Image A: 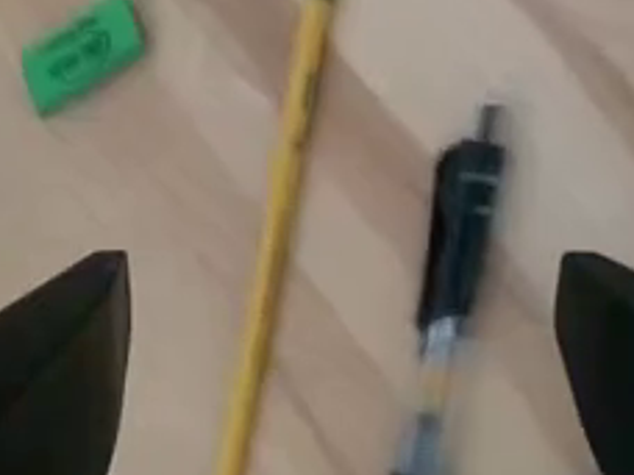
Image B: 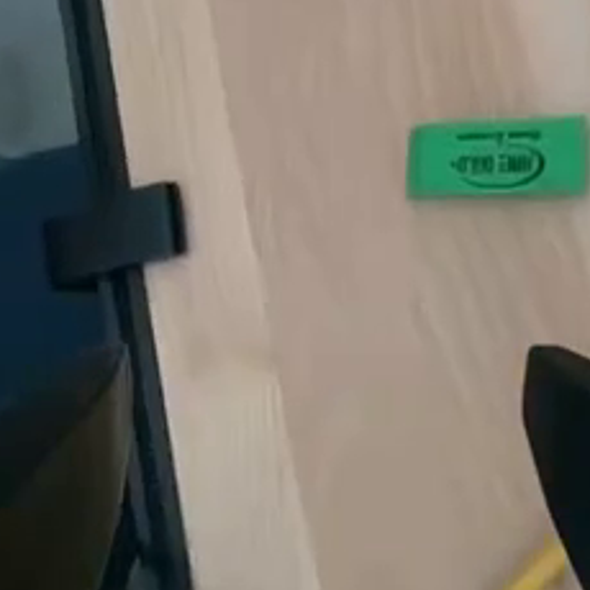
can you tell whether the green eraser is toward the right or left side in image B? right
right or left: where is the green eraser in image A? left
